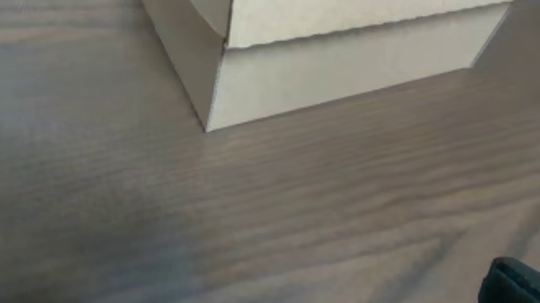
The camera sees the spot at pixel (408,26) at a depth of 27.9cm.
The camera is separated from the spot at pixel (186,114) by 28.4cm.
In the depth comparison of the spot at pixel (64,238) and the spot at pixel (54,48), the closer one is the spot at pixel (64,238).
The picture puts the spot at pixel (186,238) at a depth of 24.1cm.
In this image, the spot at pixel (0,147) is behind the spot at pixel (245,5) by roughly 4.1cm.
